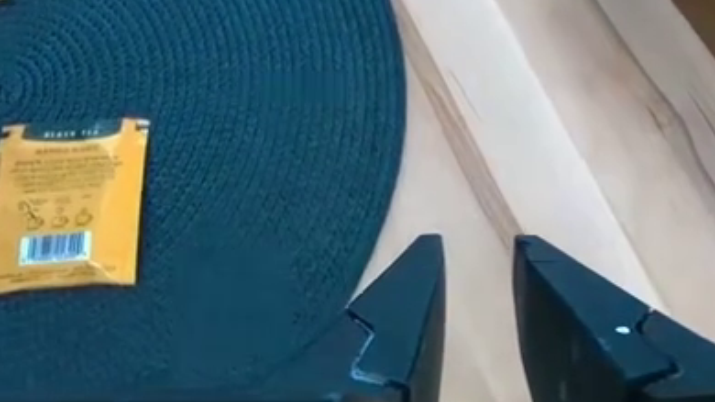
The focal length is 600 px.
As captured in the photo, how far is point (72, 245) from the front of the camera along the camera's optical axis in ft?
0.898

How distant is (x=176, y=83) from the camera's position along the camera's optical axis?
11.67 inches

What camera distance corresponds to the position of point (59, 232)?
0.904ft

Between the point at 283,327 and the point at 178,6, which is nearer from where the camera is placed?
the point at 283,327

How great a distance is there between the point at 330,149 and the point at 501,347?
119mm

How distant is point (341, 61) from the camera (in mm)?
295

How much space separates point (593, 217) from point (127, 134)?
0.220 m

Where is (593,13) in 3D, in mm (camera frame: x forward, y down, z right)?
(298, -99, 125)

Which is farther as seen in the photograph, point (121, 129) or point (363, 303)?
point (121, 129)

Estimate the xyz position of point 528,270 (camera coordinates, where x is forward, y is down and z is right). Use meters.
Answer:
(0.091, 0.011, 0.027)

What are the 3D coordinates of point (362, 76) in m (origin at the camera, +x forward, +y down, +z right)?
(0.293, -0.062, 0.003)

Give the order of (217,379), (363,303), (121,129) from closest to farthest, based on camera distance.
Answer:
1. (363,303)
2. (217,379)
3. (121,129)

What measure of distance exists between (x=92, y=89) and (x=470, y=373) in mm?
220

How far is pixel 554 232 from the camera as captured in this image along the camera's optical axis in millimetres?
272

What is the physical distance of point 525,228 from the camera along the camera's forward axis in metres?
0.274

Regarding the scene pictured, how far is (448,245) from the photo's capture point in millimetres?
274

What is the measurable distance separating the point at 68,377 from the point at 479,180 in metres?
0.195

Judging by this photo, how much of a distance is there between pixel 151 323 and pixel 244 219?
58mm

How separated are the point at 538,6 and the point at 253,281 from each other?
19.8 centimetres

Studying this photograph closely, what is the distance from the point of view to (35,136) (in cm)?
28.9

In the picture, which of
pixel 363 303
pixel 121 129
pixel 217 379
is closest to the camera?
pixel 363 303

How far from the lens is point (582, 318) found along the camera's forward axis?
0.234 ft
